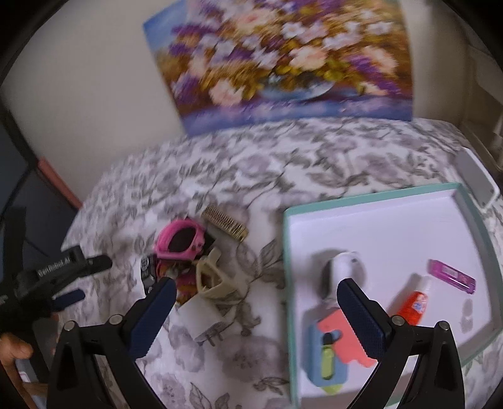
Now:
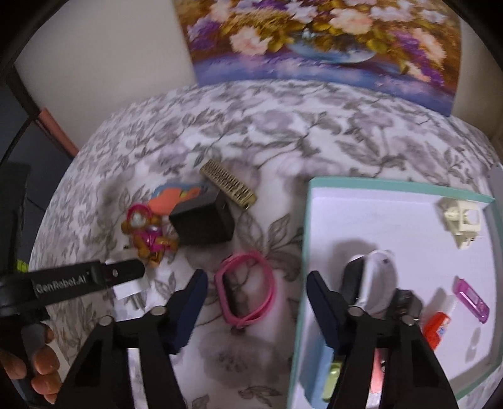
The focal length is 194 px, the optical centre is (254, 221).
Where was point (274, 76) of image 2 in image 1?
[252, 121]
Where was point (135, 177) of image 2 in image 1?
[146, 225]
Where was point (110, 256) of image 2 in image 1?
[132, 292]
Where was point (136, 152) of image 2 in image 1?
[142, 202]
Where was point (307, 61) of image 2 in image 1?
[277, 103]
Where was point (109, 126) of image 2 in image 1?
[111, 177]
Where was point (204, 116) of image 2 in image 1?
[197, 167]
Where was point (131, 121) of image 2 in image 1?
[132, 173]
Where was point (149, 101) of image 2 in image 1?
[146, 153]
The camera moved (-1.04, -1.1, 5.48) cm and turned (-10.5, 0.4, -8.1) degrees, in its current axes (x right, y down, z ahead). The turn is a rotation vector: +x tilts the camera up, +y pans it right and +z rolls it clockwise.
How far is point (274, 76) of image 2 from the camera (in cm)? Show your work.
Match in image 1: (252, 121)
Lens distortion: too large to triangulate
Estimated depth ≈ 31.2 cm
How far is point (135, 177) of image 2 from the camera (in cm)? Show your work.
Match in image 1: (146, 225)
Lens distortion: too large to triangulate
Estimated depth ≈ 26.3 cm
